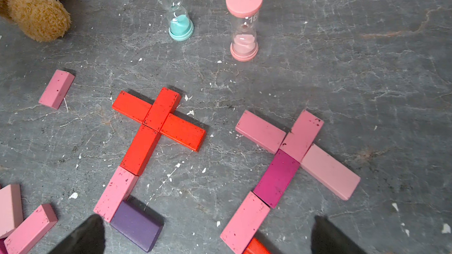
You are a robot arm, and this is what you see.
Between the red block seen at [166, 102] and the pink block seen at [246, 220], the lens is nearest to the pink block.
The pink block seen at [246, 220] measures twenty-nine millimetres across.
